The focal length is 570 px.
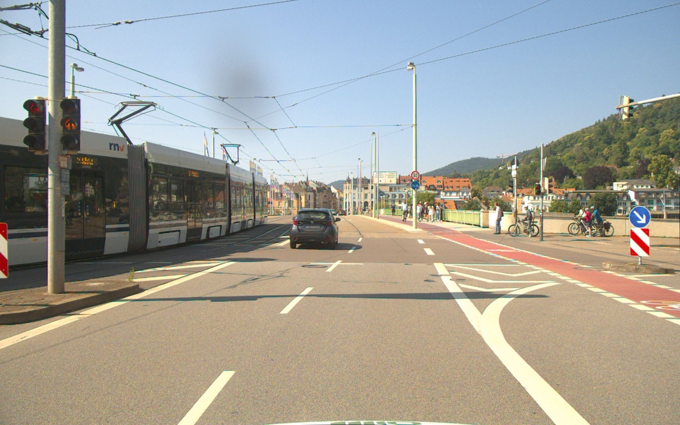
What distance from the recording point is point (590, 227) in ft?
109

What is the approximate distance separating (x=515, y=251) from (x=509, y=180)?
482 inches

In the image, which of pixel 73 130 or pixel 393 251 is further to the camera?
pixel 393 251

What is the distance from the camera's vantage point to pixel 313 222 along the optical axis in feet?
68.7

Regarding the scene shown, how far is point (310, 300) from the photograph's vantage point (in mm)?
9527

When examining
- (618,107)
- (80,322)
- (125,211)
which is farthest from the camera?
(618,107)

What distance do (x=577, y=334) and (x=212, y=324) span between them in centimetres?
463

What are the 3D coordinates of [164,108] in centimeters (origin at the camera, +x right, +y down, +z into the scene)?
(-668, -352, 2111)

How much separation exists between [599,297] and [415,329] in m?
4.90

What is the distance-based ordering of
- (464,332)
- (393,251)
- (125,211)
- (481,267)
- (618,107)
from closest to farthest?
(464,332) < (481,267) < (125,211) < (393,251) < (618,107)

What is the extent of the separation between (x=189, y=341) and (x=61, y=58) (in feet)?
17.8

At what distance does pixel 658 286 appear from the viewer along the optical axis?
39.6 ft

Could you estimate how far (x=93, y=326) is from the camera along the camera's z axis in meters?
7.41

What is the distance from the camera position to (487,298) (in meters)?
10.0

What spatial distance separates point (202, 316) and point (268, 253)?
10925 millimetres

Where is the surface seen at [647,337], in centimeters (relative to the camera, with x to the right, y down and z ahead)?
(371, 150, 701)

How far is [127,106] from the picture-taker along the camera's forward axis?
21471 mm

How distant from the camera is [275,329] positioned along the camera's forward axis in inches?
284

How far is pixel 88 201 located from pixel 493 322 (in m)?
12.6

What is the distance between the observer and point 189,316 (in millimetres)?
8087

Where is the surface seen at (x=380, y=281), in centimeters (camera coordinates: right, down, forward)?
(77, 150, 1249)

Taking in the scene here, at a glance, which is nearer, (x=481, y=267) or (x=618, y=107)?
(x=481, y=267)

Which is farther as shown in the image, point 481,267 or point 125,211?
point 125,211
